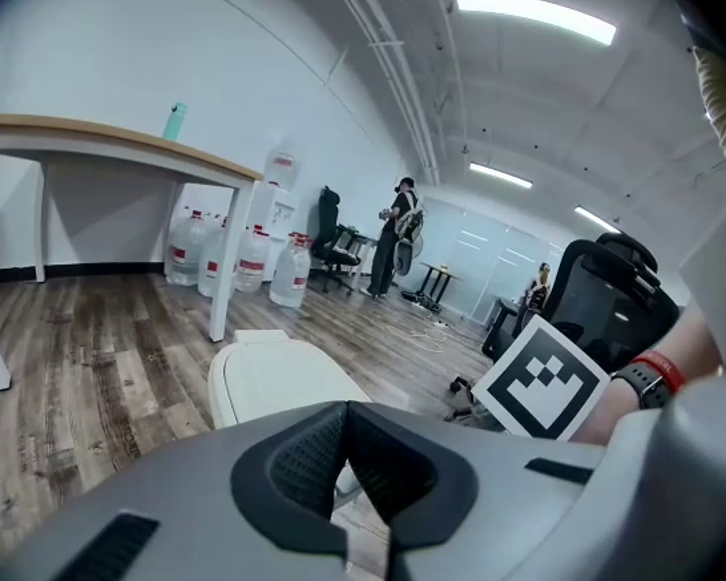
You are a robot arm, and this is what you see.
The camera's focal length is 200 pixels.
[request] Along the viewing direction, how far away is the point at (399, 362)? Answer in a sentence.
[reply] The camera is separated from the point at (399, 362) by 1.47 metres.
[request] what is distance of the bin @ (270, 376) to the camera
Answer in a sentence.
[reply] The camera is separated from the bin @ (270, 376) by 0.28 metres.
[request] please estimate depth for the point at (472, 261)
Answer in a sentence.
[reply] Relative to the camera, the point at (472, 261) sits at a depth of 5.39 metres.
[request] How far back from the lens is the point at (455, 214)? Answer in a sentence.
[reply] In this image, the depth of the point at (455, 214) is roughly 5.52 metres.
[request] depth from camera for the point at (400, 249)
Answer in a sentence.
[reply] The photo places the point at (400, 249) at a depth of 3.16 metres.
